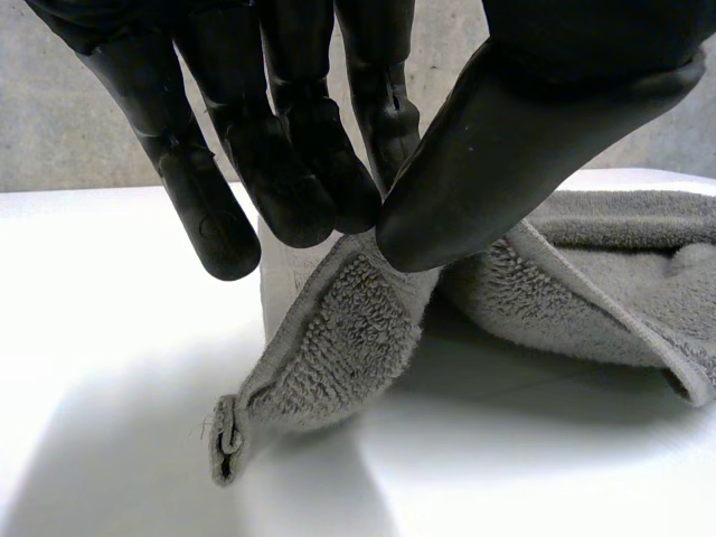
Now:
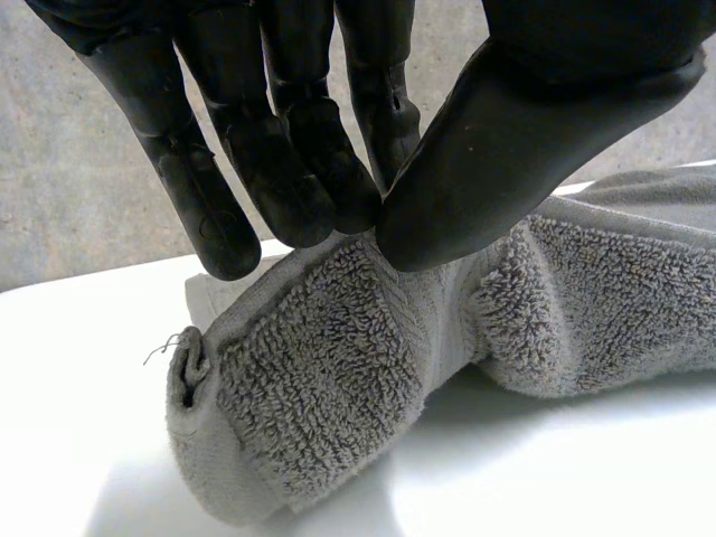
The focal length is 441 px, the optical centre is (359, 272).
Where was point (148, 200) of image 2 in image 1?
[87, 128]
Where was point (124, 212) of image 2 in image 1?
[62, 136]
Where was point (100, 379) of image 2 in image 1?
[7, 279]
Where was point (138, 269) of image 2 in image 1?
[71, 193]
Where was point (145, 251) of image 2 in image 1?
[81, 177]
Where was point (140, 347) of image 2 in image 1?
[53, 257]
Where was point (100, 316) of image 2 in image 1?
[22, 228]
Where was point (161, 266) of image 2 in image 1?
[94, 194]
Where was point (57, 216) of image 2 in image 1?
out of view
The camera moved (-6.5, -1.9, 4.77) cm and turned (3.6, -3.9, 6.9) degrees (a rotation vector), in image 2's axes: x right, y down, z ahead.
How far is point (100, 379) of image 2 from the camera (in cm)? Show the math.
Match in image 1: (7, 279)
Lens distortion: small
With the camera's turn undone = (7, 279) rotated by (-3.6, 3.9, -6.9) degrees = (57, 344)
Disparity in x = 57 − 100 = -43 px
Pixels from centre = 57 − 359 = -302 px
Depth = (focal length × move right − pixels from centre × move ahead) ÷ disparity = (441 × (-6.5) − (-302) × 4.77) ÷ (-43) = (-2866.5 − (-1440.54)) ÷ (-43) = -1425.96 ÷ (-43) = 33.2 cm
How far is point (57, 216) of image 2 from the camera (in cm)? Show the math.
Match in image 1: out of view, so can't triangulate
Depth ≈ 51.9 cm
